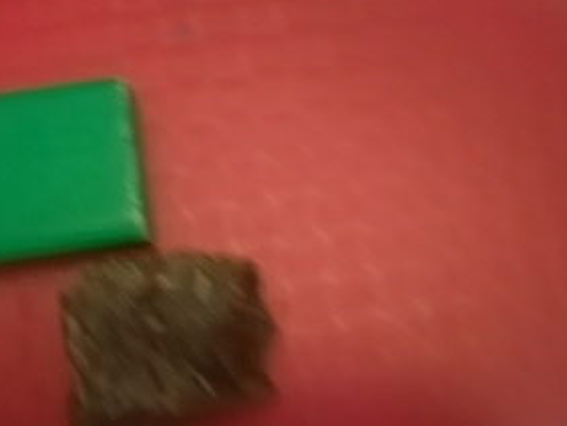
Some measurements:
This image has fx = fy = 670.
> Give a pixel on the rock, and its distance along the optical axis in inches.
column 165, row 348, 3.9 inches
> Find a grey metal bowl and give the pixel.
Not in the image
